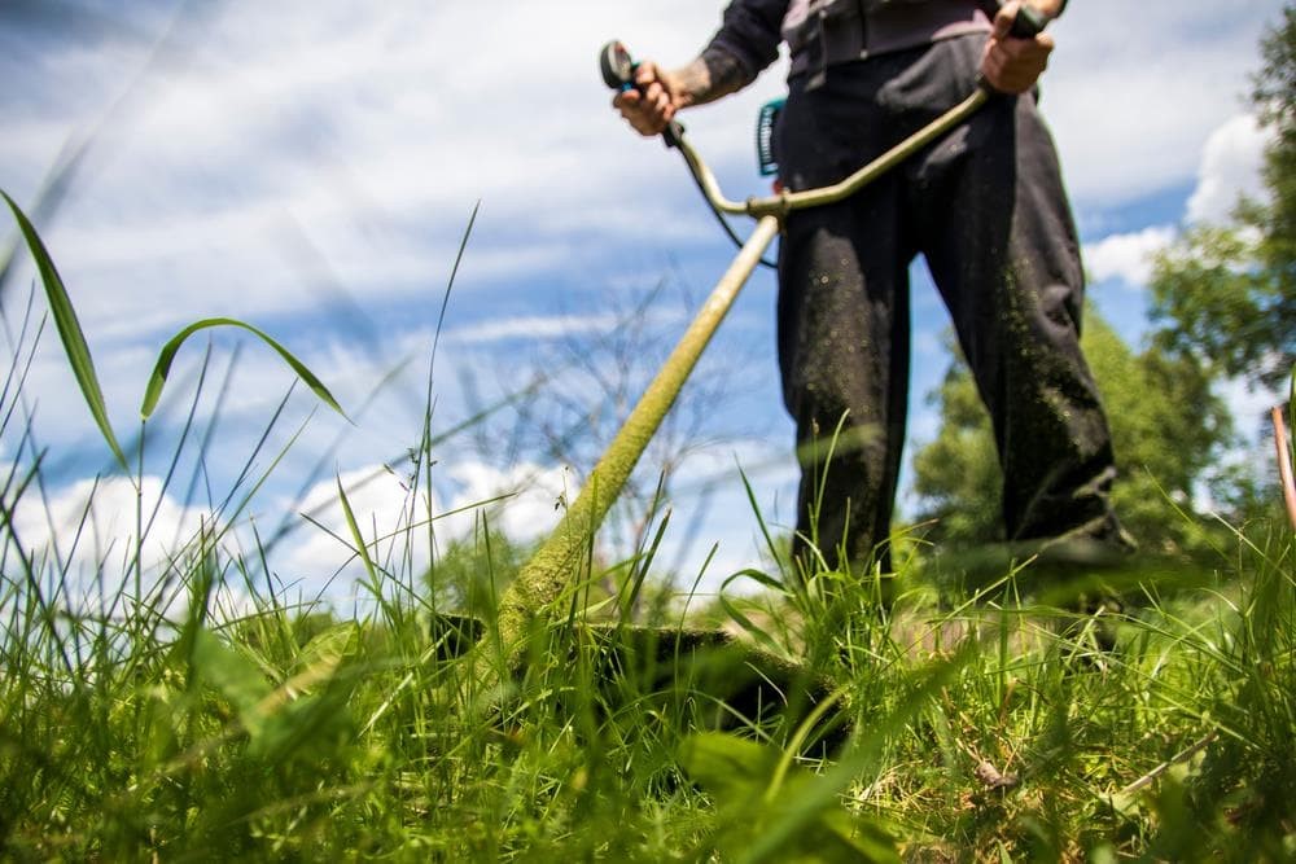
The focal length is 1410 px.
[INFO] distance from the bare twig @ x=1169, y=764 to the black handle grip @ x=626, y=80 (m): 1.3
[INFO] true length of the black handle grip @ x=626, y=80 (m): 0.2
[INFO] farther item, the bare twig @ x=1169, y=764 vs the black handle grip @ x=626, y=80: black handle grip
